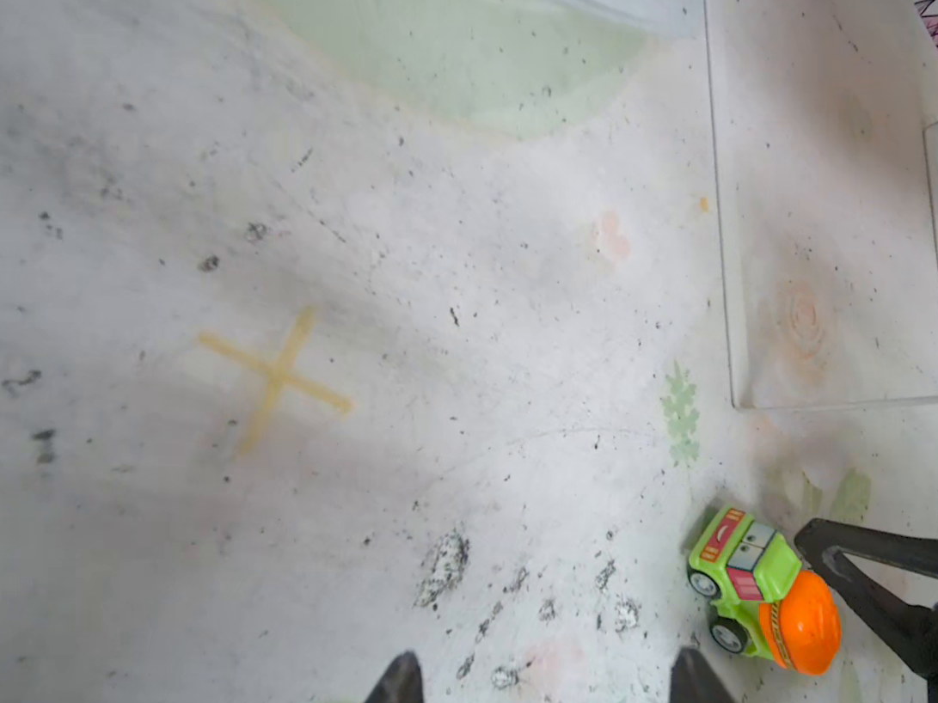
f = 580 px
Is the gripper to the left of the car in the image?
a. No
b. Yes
b. Yes

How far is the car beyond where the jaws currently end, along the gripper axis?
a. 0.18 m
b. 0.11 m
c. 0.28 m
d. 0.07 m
d. 0.07 m

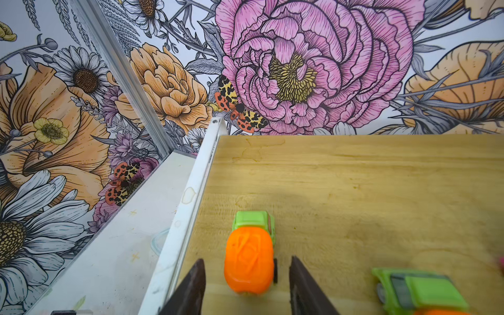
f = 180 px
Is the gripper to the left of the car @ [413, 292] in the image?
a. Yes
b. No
a. Yes

